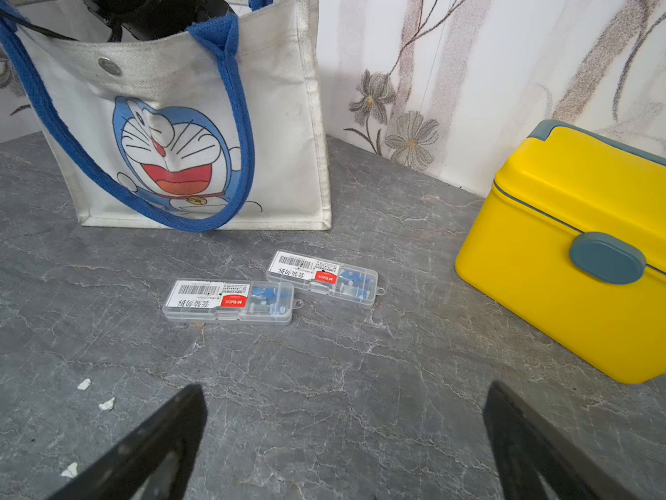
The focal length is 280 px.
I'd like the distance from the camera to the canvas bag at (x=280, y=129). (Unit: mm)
It's 287 mm away.
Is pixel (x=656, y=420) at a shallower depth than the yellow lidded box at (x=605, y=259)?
no
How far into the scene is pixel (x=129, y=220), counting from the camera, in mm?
Depth: 369 mm.
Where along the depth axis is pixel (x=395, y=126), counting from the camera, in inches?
Roughly 20.4 in.
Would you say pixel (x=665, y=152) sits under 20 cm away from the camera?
no
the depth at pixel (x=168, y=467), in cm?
8.6 cm or so.
